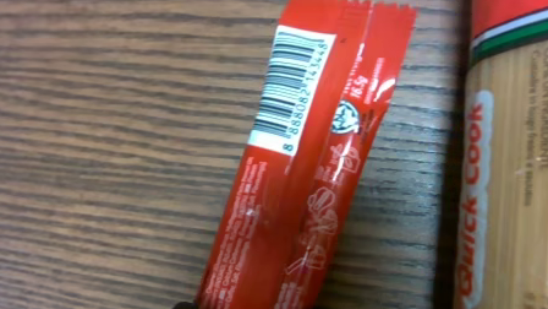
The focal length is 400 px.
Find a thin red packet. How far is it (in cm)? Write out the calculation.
Location: (341, 37)
Edge pixels: (236, 183), (344, 217)
Span in pixels = √((344 − 236)² + (217 − 183)²) = 113 px
True span ≈ 2.6 cm
Distance from the camera = focal length × true span / span in pixels = 400 × 2.6 / 113 = 9.2 cm
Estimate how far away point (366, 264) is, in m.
0.10
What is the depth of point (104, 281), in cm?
11.5
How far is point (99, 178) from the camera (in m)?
0.12
